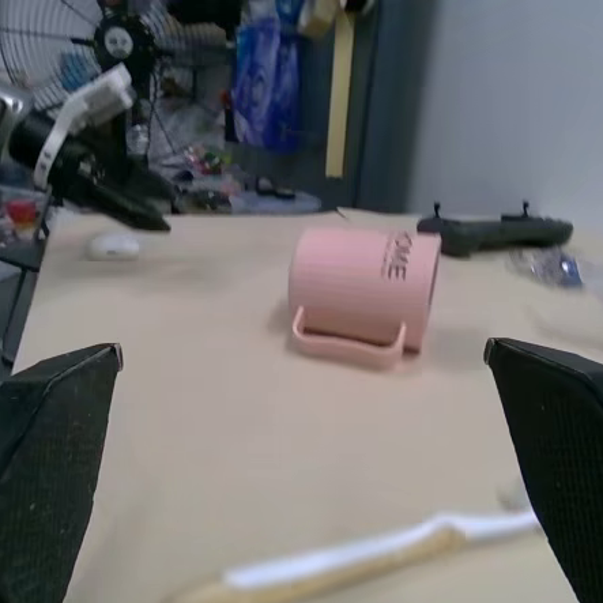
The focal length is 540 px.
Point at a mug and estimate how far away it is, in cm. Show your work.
Location: (362, 285)
Opposite edges: (289, 285), (431, 305)
Span in pixels = sqrt((431 - 289)^2 + (305 - 285)^2) = 143 px
True span ≈ 9.2 cm
Depth = focal length * true span / span in pixels = 540 * 9.2 / 143 = 34.7 cm
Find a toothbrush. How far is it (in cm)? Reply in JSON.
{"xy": [244, 592], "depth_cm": 16.6}
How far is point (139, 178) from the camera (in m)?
0.469
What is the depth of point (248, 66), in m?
1.292
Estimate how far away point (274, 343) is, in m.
0.369
